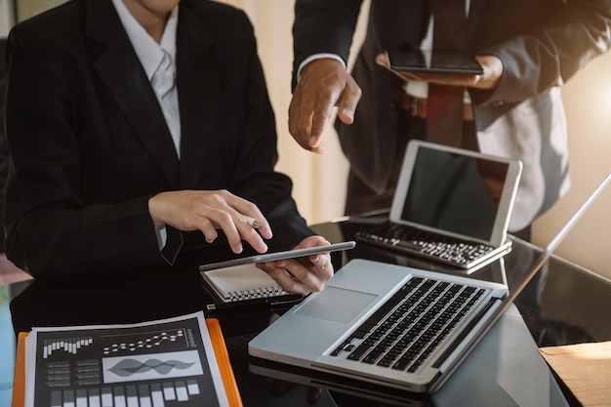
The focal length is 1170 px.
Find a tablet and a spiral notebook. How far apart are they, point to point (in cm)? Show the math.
Tablet: pixel (281, 256), depth ≈ 160.6 cm
Spiral notebook: pixel (241, 283), depth ≈ 174.3 cm
Gap across the image ≈ 7.8 cm
Depth gap = 174.3 - 160.6 = 13.7 cm
Straight-line distance = √(gap across the image² + depth gap²) = √(7.8² + 13.7²) = 15.8 cm
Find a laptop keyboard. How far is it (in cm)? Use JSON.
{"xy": [411, 324], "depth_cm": 159.5}
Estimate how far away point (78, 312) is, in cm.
167.1
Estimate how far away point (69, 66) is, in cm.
188.1
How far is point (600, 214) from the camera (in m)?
2.126
